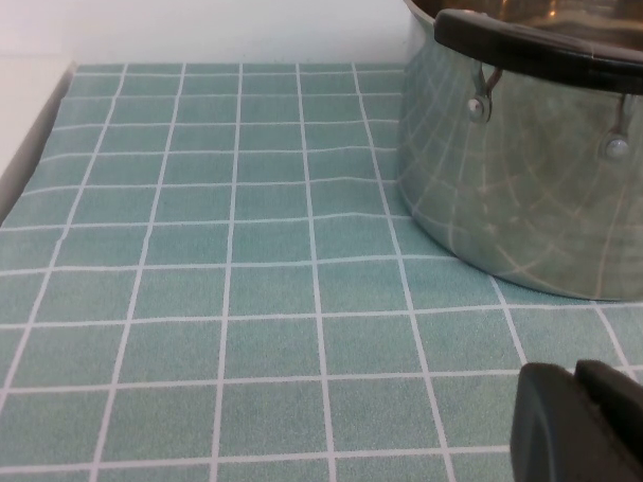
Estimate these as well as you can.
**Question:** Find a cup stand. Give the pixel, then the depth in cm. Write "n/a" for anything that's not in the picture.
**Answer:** n/a

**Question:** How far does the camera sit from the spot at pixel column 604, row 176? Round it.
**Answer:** 29 centimetres, roughly.

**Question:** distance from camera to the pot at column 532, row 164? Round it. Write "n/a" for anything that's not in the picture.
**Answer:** Depth: 30 centimetres.

